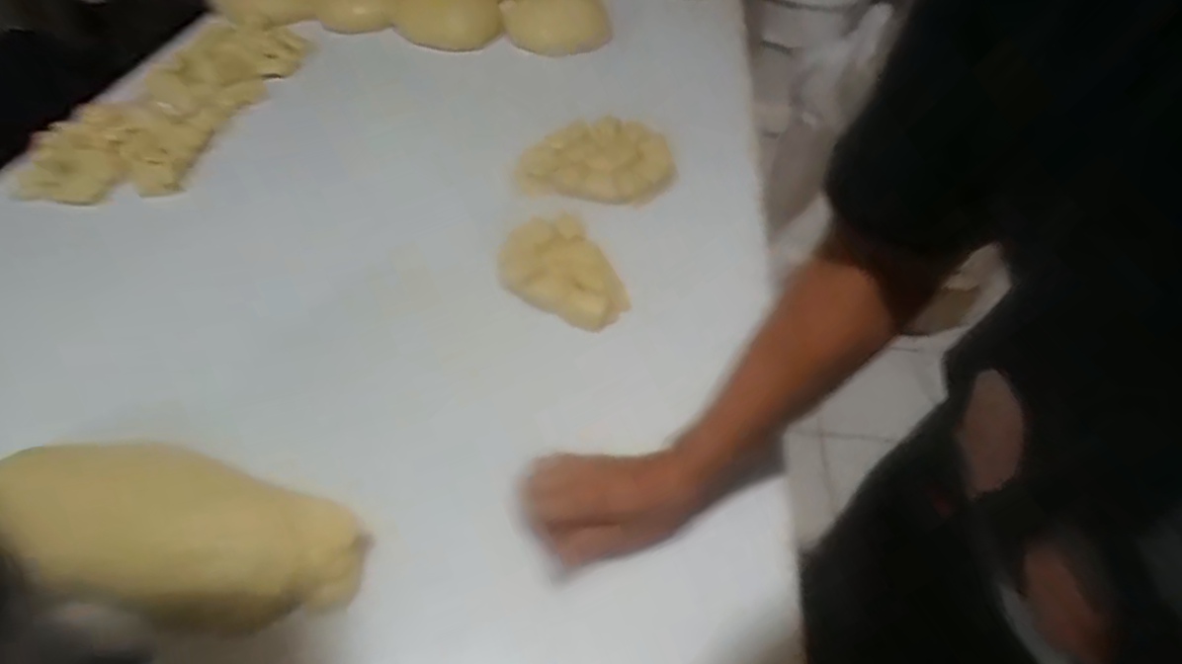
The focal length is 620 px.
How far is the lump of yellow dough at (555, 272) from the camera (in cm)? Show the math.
Edges: (520, 224), (599, 330)
Real size ≈ 15.3 cm
Size in pixels = sqrt((599 - 520)^2 + (330 - 224)^2) = 132 px
Distance = focal length * real size / size in pixels = 620 * 15.3 / 132 = 71.9 cm
